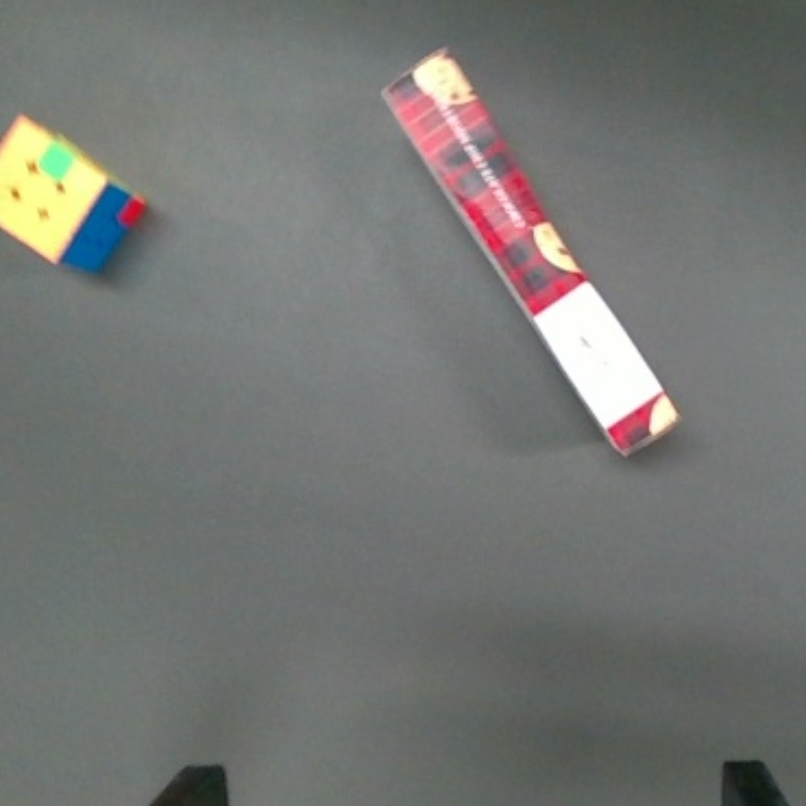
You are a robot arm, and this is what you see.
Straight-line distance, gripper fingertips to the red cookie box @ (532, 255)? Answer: 0.36 m
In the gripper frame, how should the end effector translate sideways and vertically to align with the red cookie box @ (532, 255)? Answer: 0.01 m to the right; 0.13 m up
